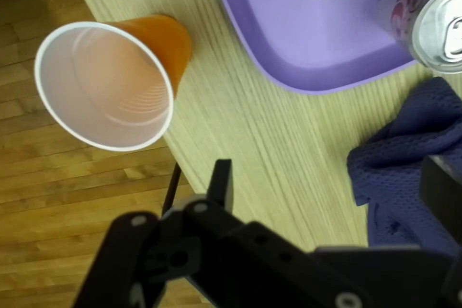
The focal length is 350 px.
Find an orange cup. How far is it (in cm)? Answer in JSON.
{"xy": [104, 88], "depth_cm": 27.6}
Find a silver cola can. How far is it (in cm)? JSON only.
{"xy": [459, 35], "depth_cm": 20.5}
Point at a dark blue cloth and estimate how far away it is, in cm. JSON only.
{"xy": [411, 168], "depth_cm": 30.9}
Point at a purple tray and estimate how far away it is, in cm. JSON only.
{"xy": [315, 54], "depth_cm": 32.2}
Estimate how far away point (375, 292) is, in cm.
8.3
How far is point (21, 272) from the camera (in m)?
1.754
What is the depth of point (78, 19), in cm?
109.1
